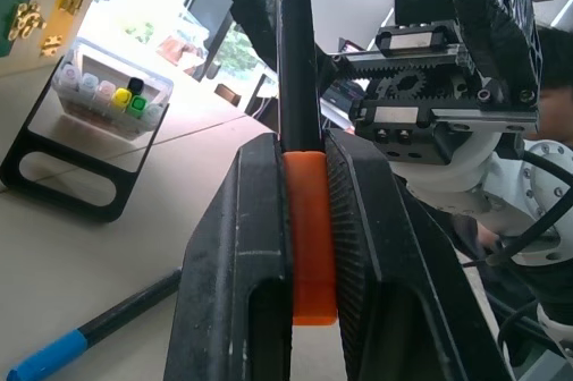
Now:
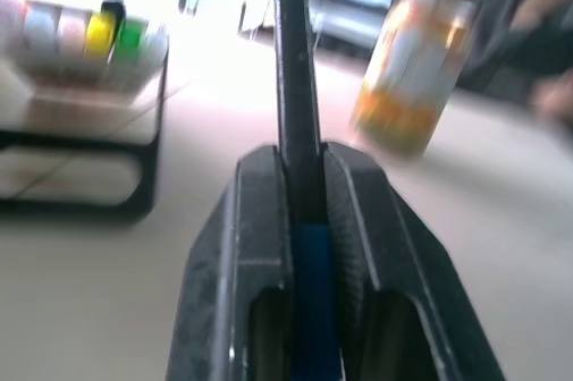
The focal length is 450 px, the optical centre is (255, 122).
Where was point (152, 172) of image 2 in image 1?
[128, 192]
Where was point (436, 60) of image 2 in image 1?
hidden
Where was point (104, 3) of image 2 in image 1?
[132, 78]
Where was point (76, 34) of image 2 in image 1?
[108, 92]
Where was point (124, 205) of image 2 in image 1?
[103, 208]
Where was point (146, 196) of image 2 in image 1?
[119, 207]
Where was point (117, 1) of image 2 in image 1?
[140, 79]
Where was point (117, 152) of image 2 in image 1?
[109, 172]
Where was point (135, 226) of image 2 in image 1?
[104, 225]
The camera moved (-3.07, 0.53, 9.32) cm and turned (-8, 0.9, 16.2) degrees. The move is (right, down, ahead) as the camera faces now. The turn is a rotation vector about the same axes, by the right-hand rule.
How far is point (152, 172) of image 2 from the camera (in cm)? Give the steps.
In image 1: (128, 192)
Lens distortion: small
Without the rotation = (128, 192) rotated by (8, -0.9, -16.2) degrees = (138, 163)
Disparity in x = 138 - 152 = -14 px
Pixels from centre = 138 - 255 = -117 px
Depth = (focal length × move right - pixels from centre × move ahead) / disparity = (450 × (-3.07) - (-117) × 9.32) / (-14) = (-1381.5 - (-1090.44)) / (-14) = -291.06 / (-14) = 20.8 cm
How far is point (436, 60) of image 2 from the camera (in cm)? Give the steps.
In image 1: hidden, so can't triangulate
Estimated depth ≈ 29.9 cm
